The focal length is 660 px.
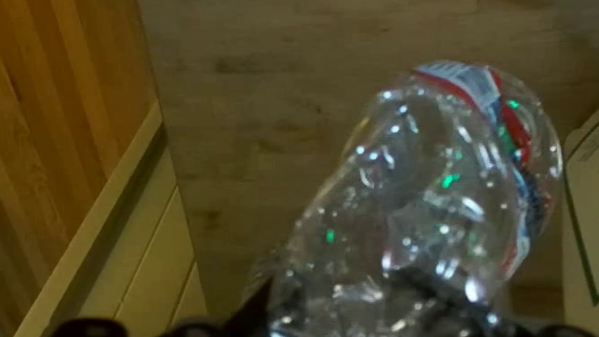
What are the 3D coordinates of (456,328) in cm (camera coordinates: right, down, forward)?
(3.1, 3.2, 13.4)

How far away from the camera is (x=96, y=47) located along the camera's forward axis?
144.3 centimetres

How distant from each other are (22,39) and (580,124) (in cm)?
131.0

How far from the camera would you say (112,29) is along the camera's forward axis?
1.41 m

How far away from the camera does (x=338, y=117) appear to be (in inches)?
17.66

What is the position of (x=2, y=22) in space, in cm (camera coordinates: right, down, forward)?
(-65.8, -32.4, 142.1)

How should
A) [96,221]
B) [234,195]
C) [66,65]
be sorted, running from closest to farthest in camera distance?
1. [234,195]
2. [96,221]
3. [66,65]

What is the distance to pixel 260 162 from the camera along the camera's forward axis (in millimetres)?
474

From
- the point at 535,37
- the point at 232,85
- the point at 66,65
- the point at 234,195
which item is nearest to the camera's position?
the point at 535,37

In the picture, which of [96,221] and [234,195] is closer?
[234,195]

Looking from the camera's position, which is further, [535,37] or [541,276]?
[541,276]

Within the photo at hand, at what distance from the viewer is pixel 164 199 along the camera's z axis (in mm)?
1123

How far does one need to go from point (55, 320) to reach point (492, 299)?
2.719 ft

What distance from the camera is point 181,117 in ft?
1.51

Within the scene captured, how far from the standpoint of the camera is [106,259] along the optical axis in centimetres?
98.5

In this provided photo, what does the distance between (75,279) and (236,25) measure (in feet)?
2.06

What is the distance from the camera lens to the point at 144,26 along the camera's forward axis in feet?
1.38

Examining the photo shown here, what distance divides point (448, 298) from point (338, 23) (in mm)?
301

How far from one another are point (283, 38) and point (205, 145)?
0.326ft

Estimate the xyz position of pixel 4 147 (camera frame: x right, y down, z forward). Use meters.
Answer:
(-0.757, -0.056, 1.620)

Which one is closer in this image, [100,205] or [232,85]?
[232,85]

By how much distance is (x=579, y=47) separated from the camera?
0.41 metres

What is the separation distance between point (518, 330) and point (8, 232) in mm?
1881
